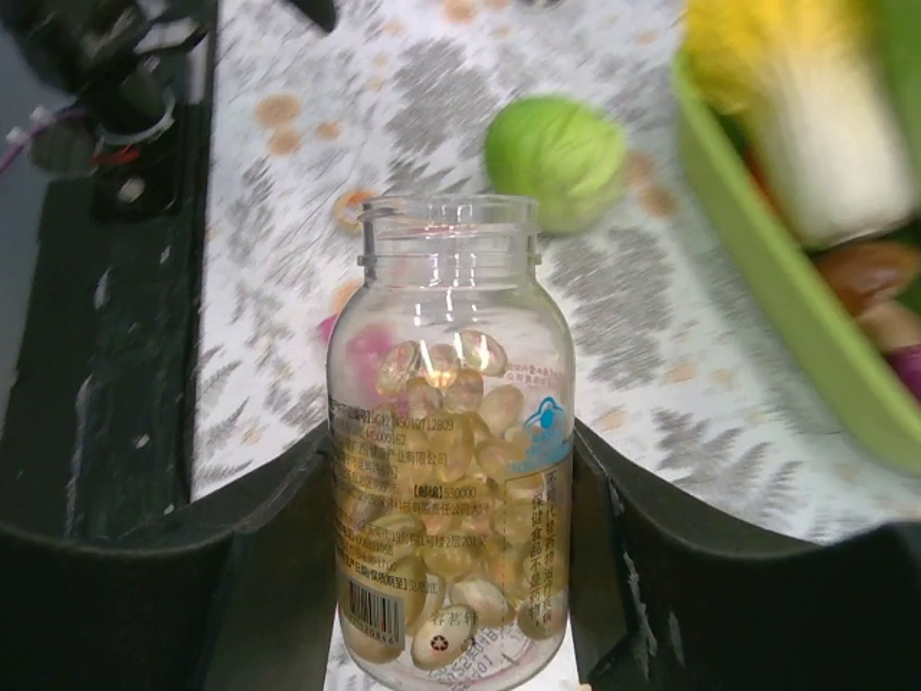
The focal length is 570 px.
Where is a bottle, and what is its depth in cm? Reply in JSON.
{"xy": [452, 367], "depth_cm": 9.8}
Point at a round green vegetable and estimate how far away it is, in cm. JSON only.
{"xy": [554, 151], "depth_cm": 34.5}
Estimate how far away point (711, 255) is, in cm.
40.9
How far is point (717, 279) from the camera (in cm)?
40.0
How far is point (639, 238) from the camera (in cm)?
41.8
